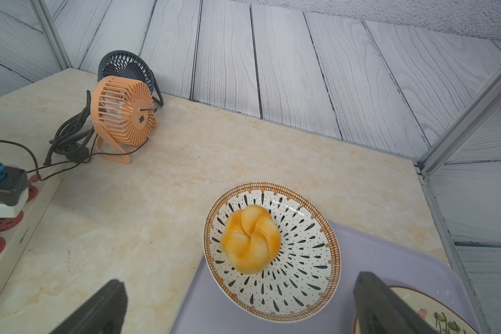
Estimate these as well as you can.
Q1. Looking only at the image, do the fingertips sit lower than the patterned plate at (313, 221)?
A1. Yes.

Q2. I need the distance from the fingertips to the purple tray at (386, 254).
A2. The fingertips are 14.4 in from the purple tray.

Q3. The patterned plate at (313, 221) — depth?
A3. About 13.4 in.

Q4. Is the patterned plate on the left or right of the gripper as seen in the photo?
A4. Right.

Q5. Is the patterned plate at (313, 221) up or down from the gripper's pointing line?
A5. It's down.

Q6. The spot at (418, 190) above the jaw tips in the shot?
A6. Yes.

